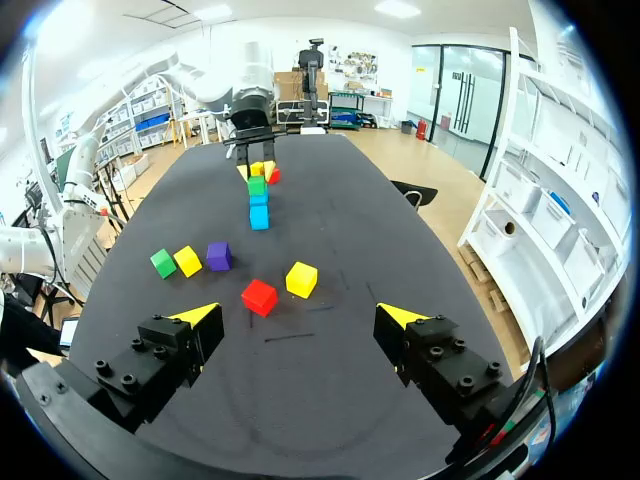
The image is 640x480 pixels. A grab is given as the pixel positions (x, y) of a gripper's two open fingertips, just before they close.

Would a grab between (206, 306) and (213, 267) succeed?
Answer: No

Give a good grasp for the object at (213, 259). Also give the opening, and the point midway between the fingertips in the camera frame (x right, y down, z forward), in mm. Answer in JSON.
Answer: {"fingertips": [[205, 262], [237, 259]], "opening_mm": 52, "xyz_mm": [-129, 43, 302]}

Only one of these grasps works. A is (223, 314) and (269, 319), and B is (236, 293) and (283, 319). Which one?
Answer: B

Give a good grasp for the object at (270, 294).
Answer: [[242, 320], [276, 284]]

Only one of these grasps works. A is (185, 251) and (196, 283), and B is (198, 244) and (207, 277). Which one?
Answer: A

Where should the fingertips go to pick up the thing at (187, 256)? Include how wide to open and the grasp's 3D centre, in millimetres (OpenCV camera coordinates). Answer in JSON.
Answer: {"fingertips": [[181, 286], [198, 247]], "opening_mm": 80, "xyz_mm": [-180, 52, 291]}

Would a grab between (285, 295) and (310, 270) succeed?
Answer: Yes

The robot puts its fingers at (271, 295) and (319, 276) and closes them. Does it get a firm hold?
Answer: No

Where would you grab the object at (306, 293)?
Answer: [[280, 290], [322, 278]]

